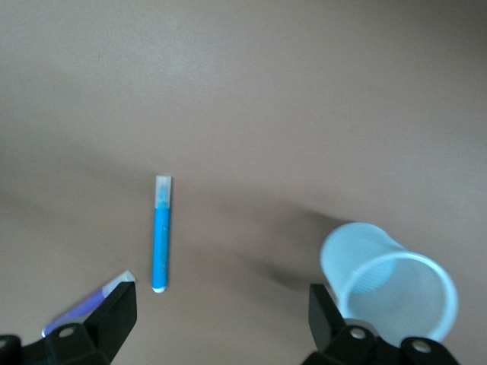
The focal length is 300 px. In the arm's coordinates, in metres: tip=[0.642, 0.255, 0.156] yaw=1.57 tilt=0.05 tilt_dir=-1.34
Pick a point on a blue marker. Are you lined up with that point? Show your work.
Blue marker: at (160, 234)
Where the gripper would land: (241, 219)
Error right in the picture ≈ -0.087 m
Error up in the picture ≈ -0.014 m
Picture right, in the arm's axes = (cos(yaw), sin(yaw)) = (cos(1.57), sin(1.57)) = (0.001, 1.000)
Picture up, in the arm's axes = (-sin(yaw), cos(yaw)) = (-1.000, 0.001)
Move = error right × picture right + error up × picture up = -0.087 × (0.001, 1.000) + (-0.014) × (-1.000, 0.001) = (0.014, -0.087) m
New position = tip + move = (0.642, 0.255) + (0.014, -0.087) = (0.656, 0.168) m
Distance to move = √(0.014² + (-0.087)²) = 0.088 m
Lined up (within 0.02 m)? 0.088 ≥ 0.02, so no
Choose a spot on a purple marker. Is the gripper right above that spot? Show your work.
Purple marker: at (84, 309)
Where the gripper would land: (241, 219)
Error right in the picture ≈ -0.184 m
Error up in the picture ≈ -0.104 m
Picture right, in the arm's axes = (cos(yaw), sin(yaw)) = (cos(1.57), sin(1.57)) = (0.001, 1.000)
Picture up, in the arm's axes = (-sin(yaw), cos(yaw)) = (-1.000, 0.001)
Move = error right × picture right + error up × picture up = -0.184 × (0.001, 1.000) + (-0.104) × (-1.000, 0.001) = (0.104, -0.184) m
New position = tip + move = (0.642, 0.255) + (0.104, -0.184) = (0.746, 0.071) m
Distance to move = √(0.104² + (-0.184)²) = 0.211 m
Lined up (within 0.02 m)? 0.211 ≥ 0.02, so no
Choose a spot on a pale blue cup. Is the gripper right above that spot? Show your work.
Pale blue cup: at (389, 280)
Where the gripper would land: (241, 219)
Error right in the picture ≈ 0.157 m
Error up in the picture ≈ -0.066 m
Picture right, in the arm's axes = (cos(yaw), sin(yaw)) = (cos(1.57), sin(1.57)) = (0.001, 1.000)
Picture up, in the arm's axes = (-sin(yaw), cos(yaw)) = (-1.000, 0.001)
Move = error right × picture right + error up × picture up = 0.157 × (0.001, 1.000) + (-0.066) × (-1.000, 0.001) = (0.066, 0.157) m
New position = tip + move = (0.642, 0.255) + (0.066, 0.157) = (0.708, 0.412) m
Distance to move = √(0.066² + 0.157²) = 0.170 m
Lined up (within 0.02 m)? 0.170 ≥ 0.02, so no
